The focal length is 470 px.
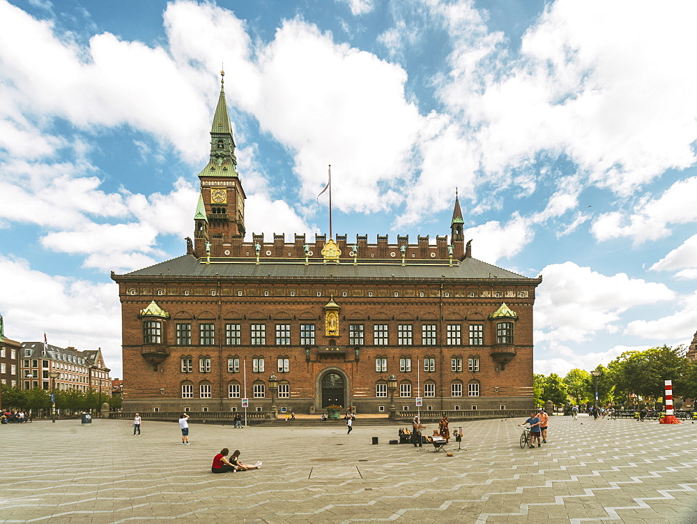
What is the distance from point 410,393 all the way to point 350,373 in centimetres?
762

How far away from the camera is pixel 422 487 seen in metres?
15.2

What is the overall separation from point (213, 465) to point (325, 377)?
3779cm

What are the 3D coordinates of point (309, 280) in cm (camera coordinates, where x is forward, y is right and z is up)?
(5525, -458, -223)

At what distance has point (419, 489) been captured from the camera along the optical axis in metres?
14.9

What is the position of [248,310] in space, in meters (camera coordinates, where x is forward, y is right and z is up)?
(55.12, -11.81, -5.76)

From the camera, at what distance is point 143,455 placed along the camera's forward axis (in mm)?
22984

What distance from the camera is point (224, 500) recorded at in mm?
13469

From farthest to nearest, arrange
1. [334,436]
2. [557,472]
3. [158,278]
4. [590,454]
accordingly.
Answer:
[158,278], [334,436], [590,454], [557,472]

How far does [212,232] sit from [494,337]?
141ft

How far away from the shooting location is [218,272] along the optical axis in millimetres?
56375

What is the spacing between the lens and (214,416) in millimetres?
50250

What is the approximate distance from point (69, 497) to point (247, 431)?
25.4 metres

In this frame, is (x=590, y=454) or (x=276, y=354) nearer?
(x=590, y=454)

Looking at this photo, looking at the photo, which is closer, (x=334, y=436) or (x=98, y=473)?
(x=98, y=473)

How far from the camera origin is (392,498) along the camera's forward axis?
45.2 feet

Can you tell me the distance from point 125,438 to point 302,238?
33.9 metres

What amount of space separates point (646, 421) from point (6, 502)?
2241 inches

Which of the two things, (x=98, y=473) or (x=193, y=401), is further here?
(x=193, y=401)

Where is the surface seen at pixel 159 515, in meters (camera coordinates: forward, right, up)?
(12.05, -4.87, -6.53)

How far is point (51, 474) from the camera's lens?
17625 mm

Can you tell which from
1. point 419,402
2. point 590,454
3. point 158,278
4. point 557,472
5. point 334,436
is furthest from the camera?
point 158,278

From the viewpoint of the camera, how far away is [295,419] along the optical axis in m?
47.5
